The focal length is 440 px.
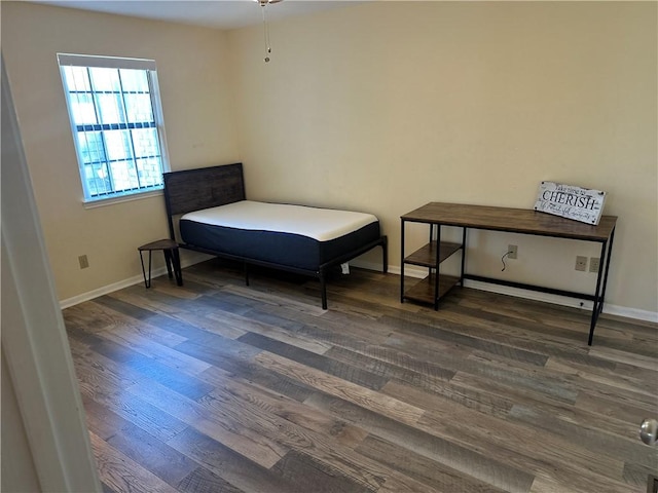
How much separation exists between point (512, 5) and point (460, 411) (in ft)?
8.93

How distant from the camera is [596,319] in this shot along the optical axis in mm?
2969

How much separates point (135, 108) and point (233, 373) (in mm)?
2747

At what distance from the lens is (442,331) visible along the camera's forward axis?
9.94 ft

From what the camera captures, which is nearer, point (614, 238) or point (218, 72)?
point (614, 238)

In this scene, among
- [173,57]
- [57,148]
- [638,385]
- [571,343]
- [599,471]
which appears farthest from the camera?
[173,57]

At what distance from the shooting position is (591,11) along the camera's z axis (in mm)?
2795

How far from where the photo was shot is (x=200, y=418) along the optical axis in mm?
2260

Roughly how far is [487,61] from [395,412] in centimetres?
258

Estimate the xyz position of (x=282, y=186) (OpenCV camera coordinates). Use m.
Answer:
(-0.51, -0.65, 4.73)

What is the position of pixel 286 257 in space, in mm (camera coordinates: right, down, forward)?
(-350, 89, 3586)

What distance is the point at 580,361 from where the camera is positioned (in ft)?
8.54

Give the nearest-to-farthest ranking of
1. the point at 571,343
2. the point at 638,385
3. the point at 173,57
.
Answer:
the point at 638,385 → the point at 571,343 → the point at 173,57

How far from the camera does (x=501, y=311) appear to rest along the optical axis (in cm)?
328

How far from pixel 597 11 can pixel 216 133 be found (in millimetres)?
3500

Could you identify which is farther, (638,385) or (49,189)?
(49,189)

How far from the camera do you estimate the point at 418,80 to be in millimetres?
3580

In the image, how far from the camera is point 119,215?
4.00 m

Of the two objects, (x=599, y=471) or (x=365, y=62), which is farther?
(x=365, y=62)

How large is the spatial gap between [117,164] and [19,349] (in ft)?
12.8

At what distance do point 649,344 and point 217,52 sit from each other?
4509 mm

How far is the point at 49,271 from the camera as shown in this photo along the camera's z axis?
1.77 ft

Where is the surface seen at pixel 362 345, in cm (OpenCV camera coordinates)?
(22, 66, 289)
